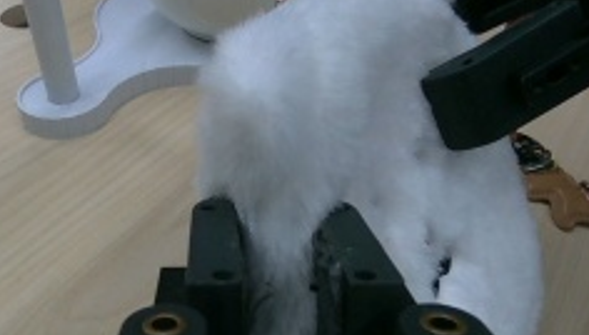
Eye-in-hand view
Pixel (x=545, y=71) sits 147 mm from the camera.
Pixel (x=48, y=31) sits 295 mm from the camera.
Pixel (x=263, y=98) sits 98 mm from the camera.
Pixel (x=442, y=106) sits 138 mm from the camera.
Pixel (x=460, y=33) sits 159 mm from the camera.
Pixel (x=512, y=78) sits 137 mm from the camera.
